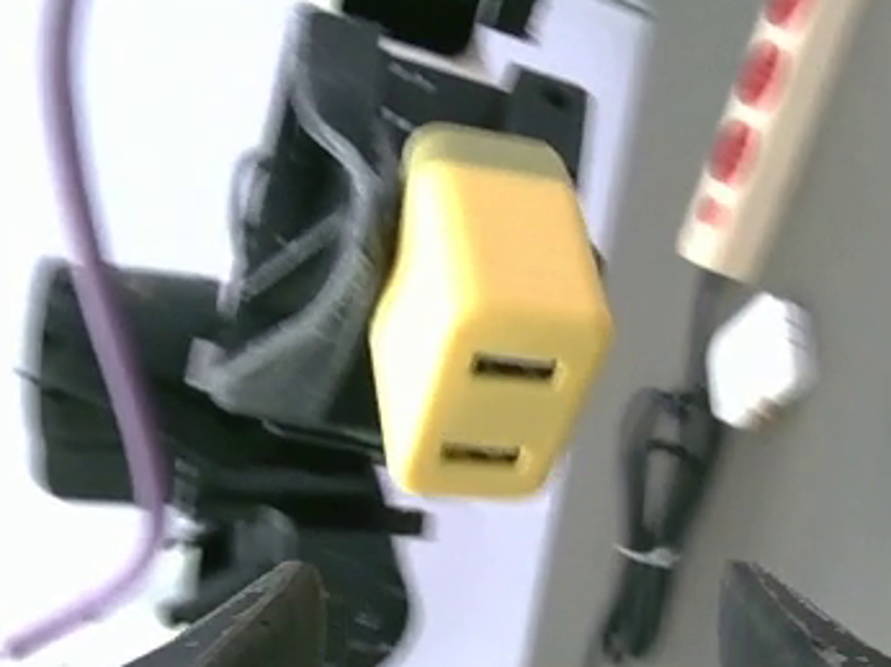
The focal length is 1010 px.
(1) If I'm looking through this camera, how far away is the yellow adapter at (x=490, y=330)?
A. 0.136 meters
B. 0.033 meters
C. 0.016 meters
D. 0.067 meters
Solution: A
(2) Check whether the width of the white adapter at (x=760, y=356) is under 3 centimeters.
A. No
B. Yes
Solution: A
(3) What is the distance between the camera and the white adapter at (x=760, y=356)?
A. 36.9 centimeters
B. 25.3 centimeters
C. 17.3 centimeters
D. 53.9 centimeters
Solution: D
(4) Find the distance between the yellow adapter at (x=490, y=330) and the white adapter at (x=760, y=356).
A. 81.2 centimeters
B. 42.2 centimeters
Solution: B
